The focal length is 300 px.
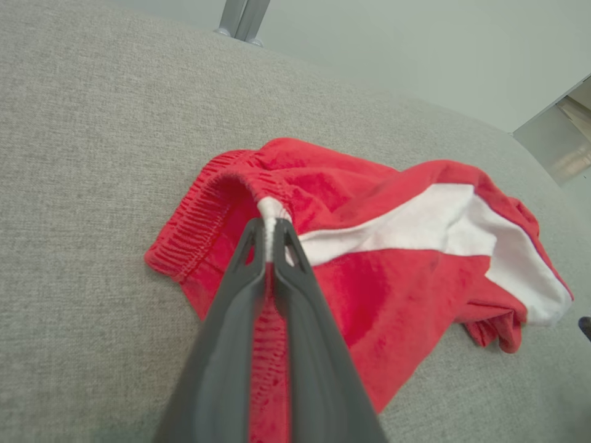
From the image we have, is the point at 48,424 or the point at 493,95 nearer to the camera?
the point at 48,424

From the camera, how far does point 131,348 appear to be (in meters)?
0.11

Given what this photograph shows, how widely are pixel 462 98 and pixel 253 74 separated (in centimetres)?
81.4

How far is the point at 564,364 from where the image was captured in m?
0.26

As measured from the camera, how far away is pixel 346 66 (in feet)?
2.24

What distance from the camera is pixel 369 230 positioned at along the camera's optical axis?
134 millimetres

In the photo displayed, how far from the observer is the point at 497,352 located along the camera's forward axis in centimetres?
21.8

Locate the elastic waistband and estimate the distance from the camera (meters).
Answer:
(201, 208), 0.131 meters

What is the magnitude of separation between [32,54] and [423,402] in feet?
0.99

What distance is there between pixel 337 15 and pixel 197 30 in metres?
0.43

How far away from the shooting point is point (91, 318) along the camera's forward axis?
4.36 inches

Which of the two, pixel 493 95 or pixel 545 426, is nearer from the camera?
pixel 545 426

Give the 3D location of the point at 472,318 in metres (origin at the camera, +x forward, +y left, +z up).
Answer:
(0.183, -0.101, -0.055)

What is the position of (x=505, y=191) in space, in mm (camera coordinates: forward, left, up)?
(375, -247, 37)

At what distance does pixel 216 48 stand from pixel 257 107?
3.42 inches

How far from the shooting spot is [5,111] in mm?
132

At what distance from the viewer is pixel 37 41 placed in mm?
164

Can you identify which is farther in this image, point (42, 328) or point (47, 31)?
point (47, 31)
